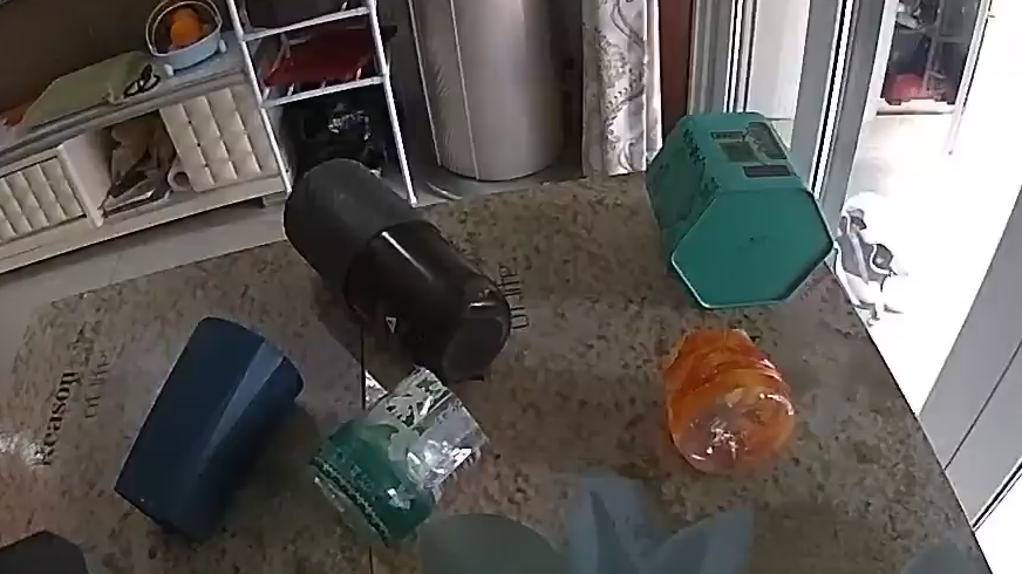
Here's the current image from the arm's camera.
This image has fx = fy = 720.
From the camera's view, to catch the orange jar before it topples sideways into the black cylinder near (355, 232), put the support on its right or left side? left
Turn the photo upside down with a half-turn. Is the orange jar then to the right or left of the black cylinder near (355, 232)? left
